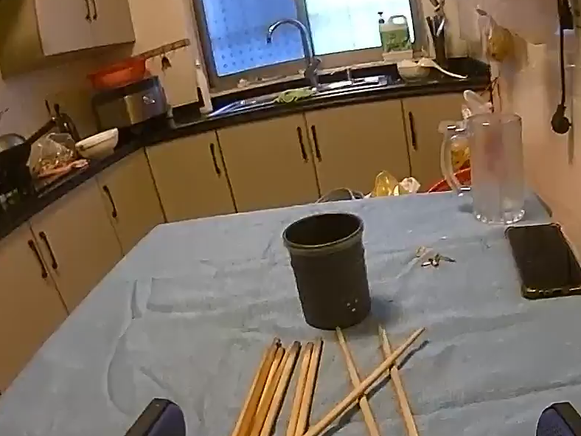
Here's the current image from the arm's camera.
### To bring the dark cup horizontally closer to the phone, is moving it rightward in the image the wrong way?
no

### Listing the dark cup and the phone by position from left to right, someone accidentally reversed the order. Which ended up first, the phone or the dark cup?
the phone

